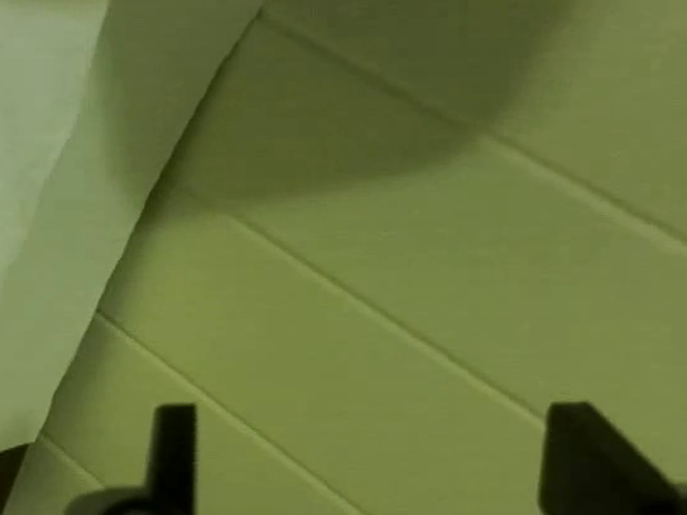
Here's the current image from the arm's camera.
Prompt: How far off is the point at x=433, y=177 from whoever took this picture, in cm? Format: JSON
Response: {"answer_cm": 38.6}

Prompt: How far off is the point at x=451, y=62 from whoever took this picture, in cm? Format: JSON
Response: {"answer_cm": 37.8}

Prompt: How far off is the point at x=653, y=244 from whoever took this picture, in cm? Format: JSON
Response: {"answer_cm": 35.8}

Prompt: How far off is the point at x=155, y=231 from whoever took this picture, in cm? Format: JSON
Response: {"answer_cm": 44.0}

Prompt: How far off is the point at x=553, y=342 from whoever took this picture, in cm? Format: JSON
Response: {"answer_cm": 37.5}

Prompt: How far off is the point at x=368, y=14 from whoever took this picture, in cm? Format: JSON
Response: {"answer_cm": 38.9}

